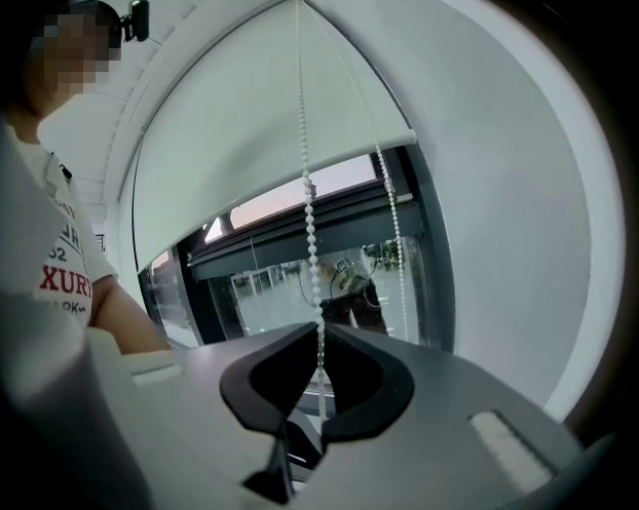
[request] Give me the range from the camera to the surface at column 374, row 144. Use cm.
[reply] 15.9 cm
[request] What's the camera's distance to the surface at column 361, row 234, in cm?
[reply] 33.4 cm
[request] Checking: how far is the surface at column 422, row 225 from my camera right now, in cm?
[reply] 28.8 cm
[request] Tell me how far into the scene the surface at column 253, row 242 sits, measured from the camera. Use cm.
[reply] 42.5 cm
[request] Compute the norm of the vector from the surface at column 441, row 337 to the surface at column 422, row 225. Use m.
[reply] 0.264 m
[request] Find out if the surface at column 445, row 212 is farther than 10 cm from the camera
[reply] yes
